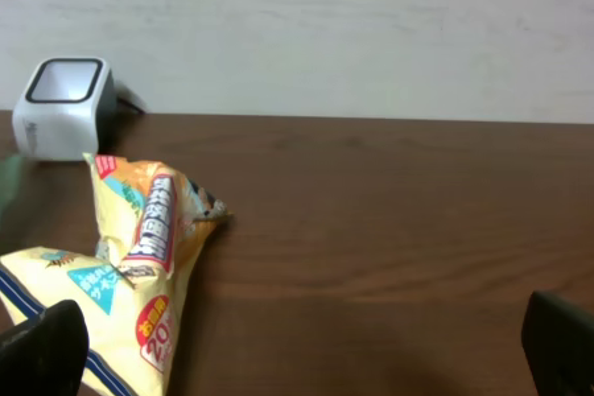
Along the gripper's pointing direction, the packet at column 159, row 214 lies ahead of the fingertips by 16.6 centimeters.
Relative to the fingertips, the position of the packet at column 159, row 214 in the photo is higher.
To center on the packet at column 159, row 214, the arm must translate left.
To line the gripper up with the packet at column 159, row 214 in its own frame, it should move 8.9 centimeters left and 6.0 centimeters down.
